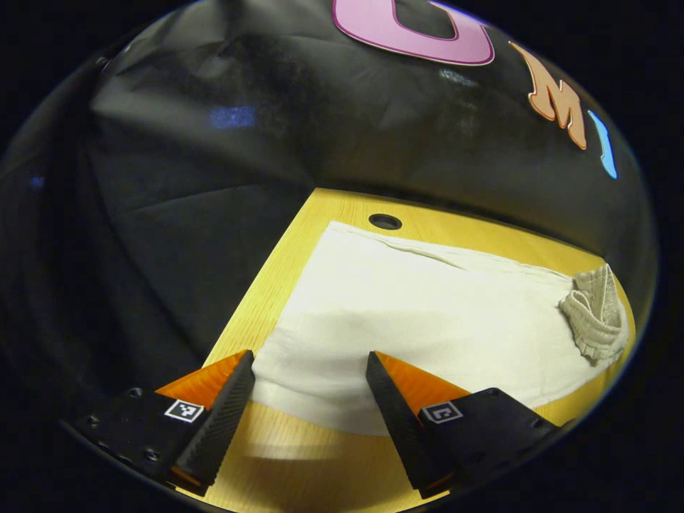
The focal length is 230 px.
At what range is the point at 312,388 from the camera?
134mm

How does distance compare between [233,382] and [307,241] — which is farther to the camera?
[307,241]

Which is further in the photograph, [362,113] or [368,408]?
[362,113]

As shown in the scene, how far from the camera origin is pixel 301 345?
0.165 metres

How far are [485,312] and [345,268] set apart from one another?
0.173 meters

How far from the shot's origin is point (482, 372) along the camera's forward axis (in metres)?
0.150

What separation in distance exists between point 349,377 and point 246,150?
1.461ft

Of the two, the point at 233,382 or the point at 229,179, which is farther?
the point at 229,179

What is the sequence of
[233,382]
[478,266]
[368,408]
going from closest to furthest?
[233,382] < [368,408] < [478,266]

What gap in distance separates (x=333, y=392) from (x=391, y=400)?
2.13 inches

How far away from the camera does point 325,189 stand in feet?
1.602

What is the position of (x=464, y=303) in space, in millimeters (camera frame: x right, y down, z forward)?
(138, 58, 222)

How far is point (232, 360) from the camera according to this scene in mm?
119

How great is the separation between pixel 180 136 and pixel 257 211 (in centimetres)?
24.3

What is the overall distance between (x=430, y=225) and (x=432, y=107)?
0.253 m

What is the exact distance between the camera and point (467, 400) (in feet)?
0.225

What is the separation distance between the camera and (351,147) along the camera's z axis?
39.5cm

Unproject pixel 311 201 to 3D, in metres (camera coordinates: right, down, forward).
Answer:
(-0.059, -0.122, 0.435)

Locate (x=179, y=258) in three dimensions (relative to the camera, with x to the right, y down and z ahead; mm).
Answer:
(-330, 5, 379)

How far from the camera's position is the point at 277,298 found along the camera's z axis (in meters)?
0.225

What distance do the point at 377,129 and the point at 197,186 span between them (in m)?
0.360

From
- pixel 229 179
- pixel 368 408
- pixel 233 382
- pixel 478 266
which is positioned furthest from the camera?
pixel 229 179

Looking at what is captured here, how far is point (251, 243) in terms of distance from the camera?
1.492ft
